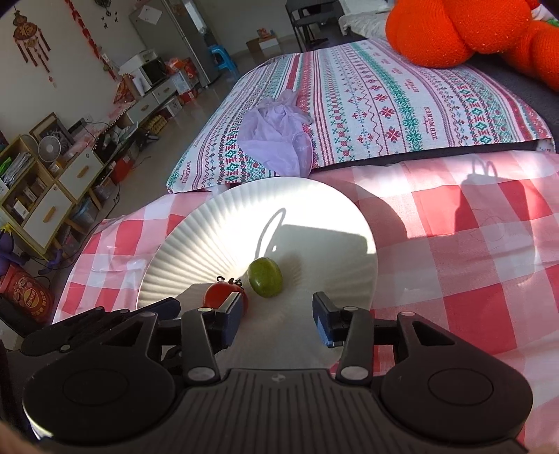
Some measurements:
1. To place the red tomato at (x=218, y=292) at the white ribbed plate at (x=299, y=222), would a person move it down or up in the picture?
Up
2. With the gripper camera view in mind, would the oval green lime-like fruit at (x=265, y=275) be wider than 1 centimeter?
Yes
